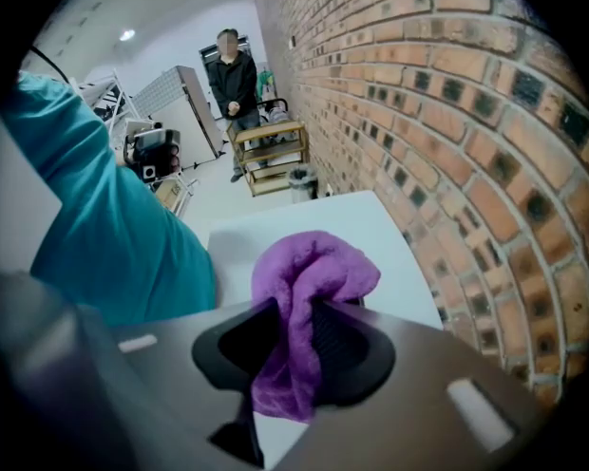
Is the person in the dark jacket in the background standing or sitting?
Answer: Standing
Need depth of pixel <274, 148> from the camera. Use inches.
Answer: Approximately 53.8 in
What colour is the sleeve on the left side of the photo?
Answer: Teal
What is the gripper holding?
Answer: A purple cloth
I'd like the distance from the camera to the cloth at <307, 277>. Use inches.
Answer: Approximately 4.1 in
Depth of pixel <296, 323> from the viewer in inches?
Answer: Approximately 3.8 in
